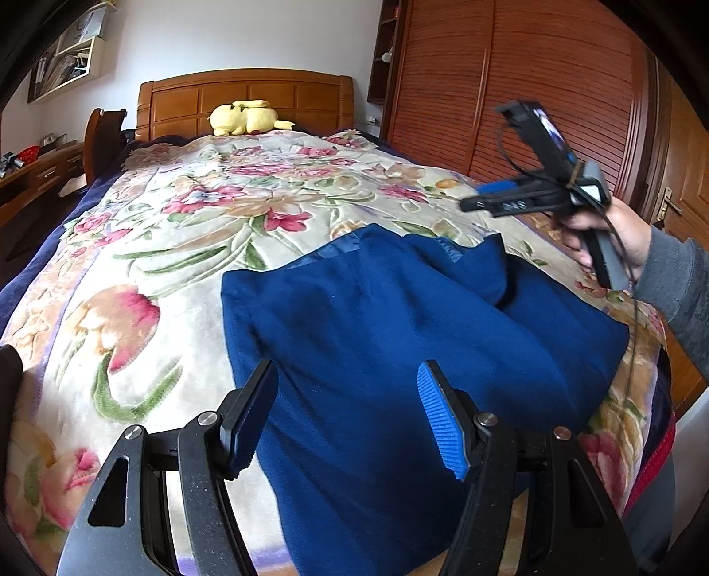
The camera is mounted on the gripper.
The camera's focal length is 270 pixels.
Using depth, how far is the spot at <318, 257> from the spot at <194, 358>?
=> 179 mm
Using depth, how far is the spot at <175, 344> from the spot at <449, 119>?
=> 1246 mm
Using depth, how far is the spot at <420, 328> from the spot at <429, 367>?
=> 119 mm
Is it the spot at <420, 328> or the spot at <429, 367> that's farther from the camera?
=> the spot at <420, 328>
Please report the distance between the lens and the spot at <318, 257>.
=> 315 mm
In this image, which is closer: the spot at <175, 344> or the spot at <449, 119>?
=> the spot at <175, 344>
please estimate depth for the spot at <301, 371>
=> 184 mm
